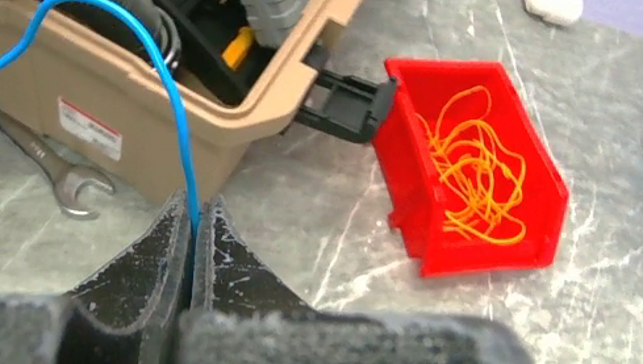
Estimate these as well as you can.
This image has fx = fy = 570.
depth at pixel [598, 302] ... 54.5 cm
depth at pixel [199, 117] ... 29.6 cm
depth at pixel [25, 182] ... 42.0 cm
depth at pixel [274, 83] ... 32.2 cm
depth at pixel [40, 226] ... 40.7 cm
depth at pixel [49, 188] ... 42.4 cm
